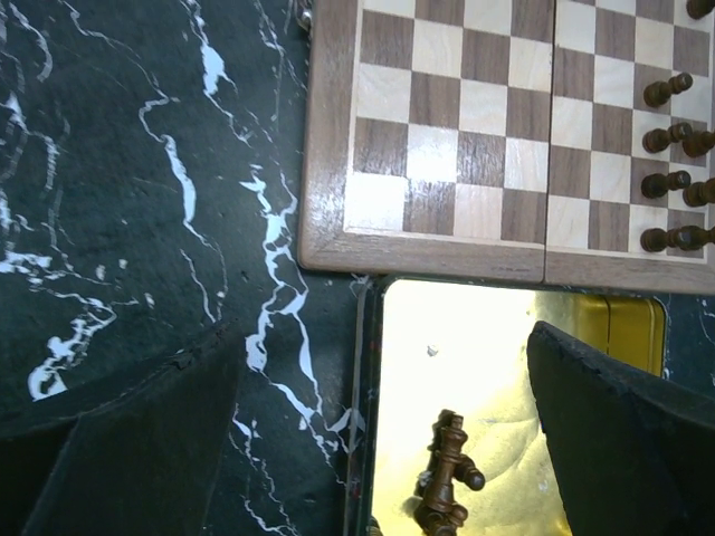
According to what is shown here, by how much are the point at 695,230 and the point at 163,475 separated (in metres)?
0.321

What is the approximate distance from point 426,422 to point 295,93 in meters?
0.210

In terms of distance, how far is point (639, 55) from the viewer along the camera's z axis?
297 mm

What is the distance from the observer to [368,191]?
0.870 ft

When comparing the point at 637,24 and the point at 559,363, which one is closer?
the point at 559,363

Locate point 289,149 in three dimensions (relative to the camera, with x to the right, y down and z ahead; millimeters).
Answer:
(-38, -69, 284)

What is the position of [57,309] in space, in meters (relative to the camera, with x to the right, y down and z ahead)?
(-0.156, 0.022, 0.261)

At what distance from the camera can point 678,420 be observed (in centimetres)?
7.0

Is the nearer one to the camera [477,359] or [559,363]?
[559,363]

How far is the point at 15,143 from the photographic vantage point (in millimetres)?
261

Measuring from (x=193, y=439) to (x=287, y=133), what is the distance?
20.7 cm

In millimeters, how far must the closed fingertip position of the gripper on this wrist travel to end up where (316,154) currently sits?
141

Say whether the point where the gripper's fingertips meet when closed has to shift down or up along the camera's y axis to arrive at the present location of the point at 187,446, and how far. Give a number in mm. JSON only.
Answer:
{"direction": "down", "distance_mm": 20}

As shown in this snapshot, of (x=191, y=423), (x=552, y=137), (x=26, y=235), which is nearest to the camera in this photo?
(x=191, y=423)

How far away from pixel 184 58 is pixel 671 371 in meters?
0.372

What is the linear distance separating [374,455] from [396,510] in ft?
0.241

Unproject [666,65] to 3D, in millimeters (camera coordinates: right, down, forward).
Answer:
(202, -132, 300)

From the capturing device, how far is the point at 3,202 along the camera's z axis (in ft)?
0.849

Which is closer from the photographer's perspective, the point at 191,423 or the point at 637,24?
the point at 191,423

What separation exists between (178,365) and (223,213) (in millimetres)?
182

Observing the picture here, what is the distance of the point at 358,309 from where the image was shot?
0.285 meters

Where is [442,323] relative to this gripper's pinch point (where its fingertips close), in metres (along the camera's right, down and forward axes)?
(0.044, 0.014, 0.142)

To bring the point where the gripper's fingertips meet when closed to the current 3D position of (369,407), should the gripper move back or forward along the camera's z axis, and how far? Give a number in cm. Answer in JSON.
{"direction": "forward", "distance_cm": 9.5}

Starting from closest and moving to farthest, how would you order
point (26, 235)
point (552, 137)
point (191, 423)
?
point (191, 423) < point (26, 235) < point (552, 137)

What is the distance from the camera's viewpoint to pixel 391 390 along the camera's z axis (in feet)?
0.934

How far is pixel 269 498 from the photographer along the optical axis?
27.6cm

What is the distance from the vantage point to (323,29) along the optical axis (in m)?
0.265
